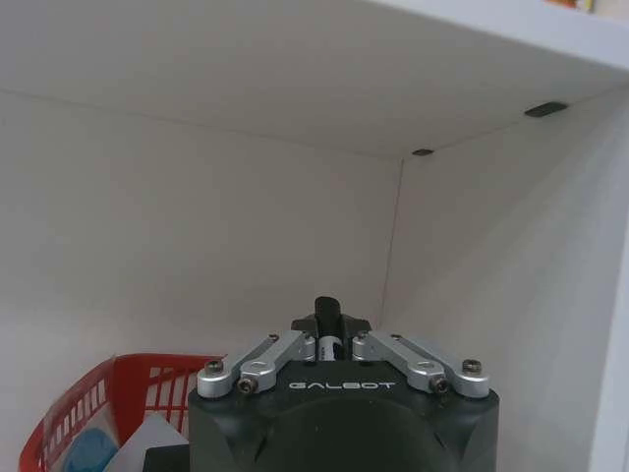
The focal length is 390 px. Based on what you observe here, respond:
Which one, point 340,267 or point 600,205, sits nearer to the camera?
point 600,205

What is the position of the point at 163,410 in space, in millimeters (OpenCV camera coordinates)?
(-117, 136, 304)

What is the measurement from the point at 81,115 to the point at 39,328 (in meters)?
0.173

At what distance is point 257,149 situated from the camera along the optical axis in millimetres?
333

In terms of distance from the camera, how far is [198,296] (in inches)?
12.97

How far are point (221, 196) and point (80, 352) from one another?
6.78 inches

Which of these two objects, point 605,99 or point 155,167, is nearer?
point 605,99

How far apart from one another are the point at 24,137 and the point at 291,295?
0.809ft

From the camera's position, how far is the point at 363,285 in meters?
0.356

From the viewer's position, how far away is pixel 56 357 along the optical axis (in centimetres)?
30.9

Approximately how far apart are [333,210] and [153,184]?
0.155 meters

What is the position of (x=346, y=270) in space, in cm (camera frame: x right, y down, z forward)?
(3.2, 2.8, 35.2)

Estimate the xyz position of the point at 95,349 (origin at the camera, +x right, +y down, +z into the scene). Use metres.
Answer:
(-0.177, 0.090, 0.315)

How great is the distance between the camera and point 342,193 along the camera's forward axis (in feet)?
1.145

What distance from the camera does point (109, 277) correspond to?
31.4 centimetres

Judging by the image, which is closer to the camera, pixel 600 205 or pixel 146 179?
pixel 600 205

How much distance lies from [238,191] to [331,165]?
86 mm

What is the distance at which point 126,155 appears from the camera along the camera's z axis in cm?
31.1

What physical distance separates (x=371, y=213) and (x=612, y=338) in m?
0.222

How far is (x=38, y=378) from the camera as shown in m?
0.308

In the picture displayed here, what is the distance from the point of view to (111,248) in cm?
31.2
